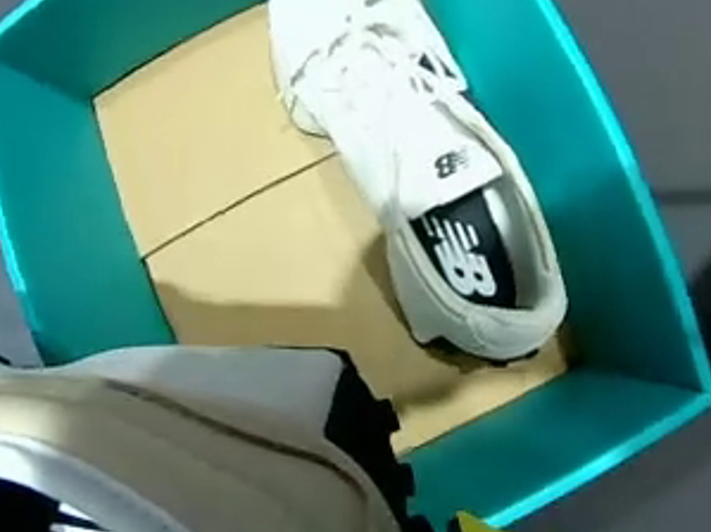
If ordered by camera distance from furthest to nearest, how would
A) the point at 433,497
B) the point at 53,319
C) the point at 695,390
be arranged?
the point at 433,497 → the point at 53,319 → the point at 695,390

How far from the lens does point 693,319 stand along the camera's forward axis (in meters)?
0.200

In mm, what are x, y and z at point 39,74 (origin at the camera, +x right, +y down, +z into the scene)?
(-226, -140, 285)

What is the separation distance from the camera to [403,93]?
25.4 centimetres

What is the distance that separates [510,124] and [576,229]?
81mm

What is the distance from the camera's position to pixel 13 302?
1.177ft

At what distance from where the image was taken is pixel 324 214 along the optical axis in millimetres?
346

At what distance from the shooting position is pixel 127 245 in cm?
33.7

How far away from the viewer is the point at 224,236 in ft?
1.140

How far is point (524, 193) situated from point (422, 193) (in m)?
0.054

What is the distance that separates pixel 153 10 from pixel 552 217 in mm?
304

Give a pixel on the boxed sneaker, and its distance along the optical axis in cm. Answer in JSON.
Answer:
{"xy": [417, 157], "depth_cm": 24.3}

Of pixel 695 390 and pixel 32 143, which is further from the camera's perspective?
pixel 32 143

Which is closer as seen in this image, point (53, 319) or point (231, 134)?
point (53, 319)

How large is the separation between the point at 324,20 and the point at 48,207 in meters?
0.194

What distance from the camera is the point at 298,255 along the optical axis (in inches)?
13.61

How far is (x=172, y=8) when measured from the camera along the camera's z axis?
30.8cm

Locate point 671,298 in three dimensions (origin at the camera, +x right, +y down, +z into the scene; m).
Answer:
(0.147, 0.012, 0.203)
